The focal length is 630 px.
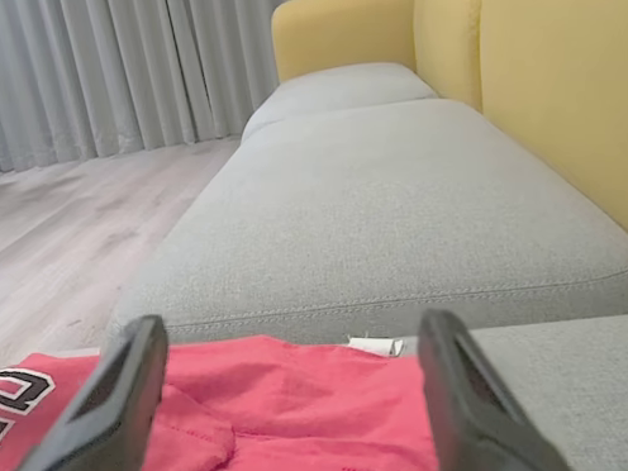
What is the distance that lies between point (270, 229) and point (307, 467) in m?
0.465

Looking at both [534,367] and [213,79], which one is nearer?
[534,367]

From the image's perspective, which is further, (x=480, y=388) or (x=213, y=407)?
(x=213, y=407)

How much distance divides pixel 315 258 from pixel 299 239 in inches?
1.85

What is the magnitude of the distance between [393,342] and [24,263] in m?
1.832

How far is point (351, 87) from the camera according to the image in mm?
1992

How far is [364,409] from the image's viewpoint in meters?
0.313

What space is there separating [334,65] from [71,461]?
2.793m

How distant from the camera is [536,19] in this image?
3.398ft

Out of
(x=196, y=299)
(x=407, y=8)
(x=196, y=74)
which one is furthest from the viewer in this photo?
(x=196, y=74)

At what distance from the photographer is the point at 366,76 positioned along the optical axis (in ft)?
7.372

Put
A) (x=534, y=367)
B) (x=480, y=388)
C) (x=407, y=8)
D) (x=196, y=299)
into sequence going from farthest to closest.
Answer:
(x=407, y=8)
(x=196, y=299)
(x=534, y=367)
(x=480, y=388)

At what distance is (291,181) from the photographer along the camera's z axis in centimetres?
88.0

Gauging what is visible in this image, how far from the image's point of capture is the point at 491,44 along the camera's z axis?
138.4 cm

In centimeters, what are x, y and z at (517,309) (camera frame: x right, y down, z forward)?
(17.7, 6.5, 55.0)

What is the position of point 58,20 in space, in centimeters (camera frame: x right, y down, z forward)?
(-145.0, -121.6, 355.6)

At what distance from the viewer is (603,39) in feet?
2.474

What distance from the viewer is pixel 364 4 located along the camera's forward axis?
8.720ft

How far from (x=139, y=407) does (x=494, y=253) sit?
539 mm

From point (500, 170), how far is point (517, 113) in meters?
0.429

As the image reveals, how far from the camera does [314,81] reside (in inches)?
93.48

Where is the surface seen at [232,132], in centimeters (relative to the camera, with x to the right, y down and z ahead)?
(-48.5, -60.3, 370.6)

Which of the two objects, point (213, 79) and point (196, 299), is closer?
point (196, 299)
